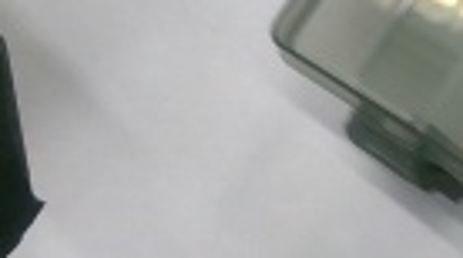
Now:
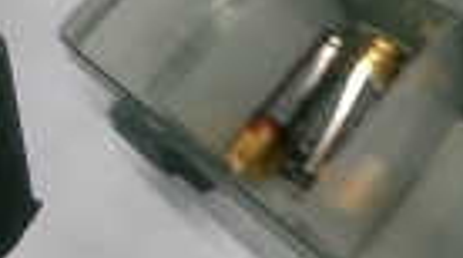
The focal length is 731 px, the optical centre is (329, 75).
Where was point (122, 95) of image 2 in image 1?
[360, 102]
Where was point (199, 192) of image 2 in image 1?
[453, 202]
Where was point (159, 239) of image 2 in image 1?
[408, 256]
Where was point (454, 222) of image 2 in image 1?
out of view
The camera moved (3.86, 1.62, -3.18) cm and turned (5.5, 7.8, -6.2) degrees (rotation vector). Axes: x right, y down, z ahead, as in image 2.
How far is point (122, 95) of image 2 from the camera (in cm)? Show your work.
Match in image 1: (360, 102)
Lens distortion: small
With the camera's turn undone = (360, 102) rotated by (-5.5, -7.8, 6.2) degrees = (253, 171)
Shift in x = 253 - 122 = 131 px
Pixels from centre = 253 - 329 = -76 px
Depth = (focal length * move right - pixels from centre * move ahead) / shift = (731 * 3.86 - (-76) * (-3.18)) / 131 = (2821.66 - 241.68) / 131 = 2579.98 / 131 = 19.7 cm
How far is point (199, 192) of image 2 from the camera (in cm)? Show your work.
Match in image 1: (453, 202)
Lens distortion: small
With the camera's turn undone = (453, 202) rotated by (-5.5, -7.8, 6.2) degrees = (336, 281)
Shift in x = 336 - 199 = 137 px
Pixels from centre = 336 - 329 = 7 px
Depth = (focal length * move right - pixels from centre * move ahead) / shift = (731 * 3.86 - 7 * (-3.18)) / 137 = (2821.66 - (-22.26)) / 137 = 2843.92 / 137 = 20.8 cm
